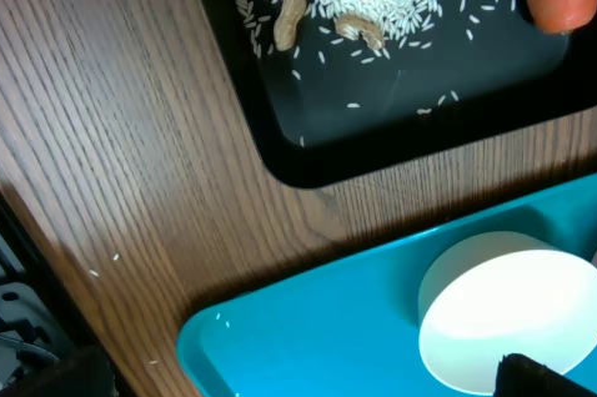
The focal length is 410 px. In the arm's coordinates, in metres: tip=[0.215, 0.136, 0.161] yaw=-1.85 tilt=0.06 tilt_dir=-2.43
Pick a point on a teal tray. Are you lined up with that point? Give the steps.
Teal tray: pixel (299, 356)
Spot straight below the gripper: (290, 155)
Error right in the picture: about 0.006 m
Error up in the picture: about -0.172 m
Picture right, in the arm's axes = (cos(yaw), sin(yaw)) = (cos(-1.85), sin(-1.85)) = (-0.276, -0.961)
Picture up, in the arm's axes = (-sin(yaw), cos(yaw)) = (0.961, -0.276)
Move = error right * picture right + error up * picture up = 0.006 * (-0.276, -0.961) + (-0.172) * (0.961, -0.276) = (-0.167, 0.042) m
New position = tip + move = (0.215, 0.136) + (-0.167, 0.042) = (0.048, 0.178) m
Length of the move = sqrt((-0.167)^2 + 0.042^2) = 0.172 m
Lined up (within 0.02 m)? 0.172 >= 0.02, so no
